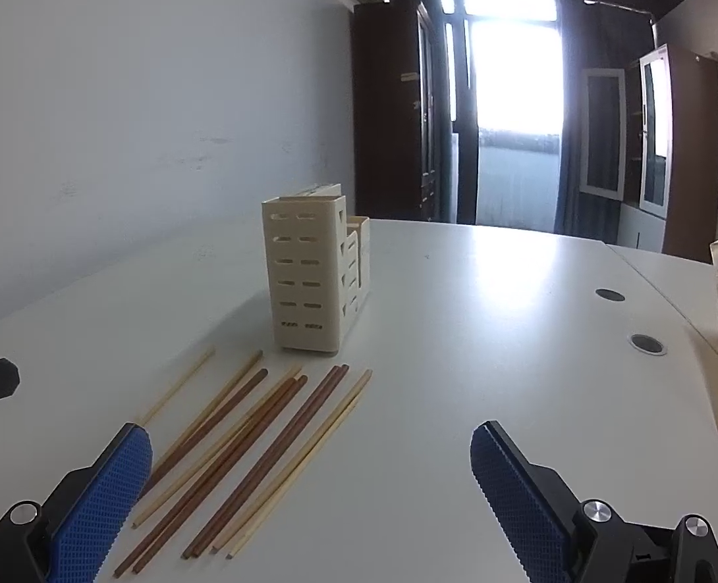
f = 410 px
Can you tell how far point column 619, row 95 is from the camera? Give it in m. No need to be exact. 2.24 metres
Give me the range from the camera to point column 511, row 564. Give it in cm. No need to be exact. 19 centimetres
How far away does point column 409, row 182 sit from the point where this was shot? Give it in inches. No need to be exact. 96 inches
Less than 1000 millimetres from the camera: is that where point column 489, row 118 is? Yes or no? No
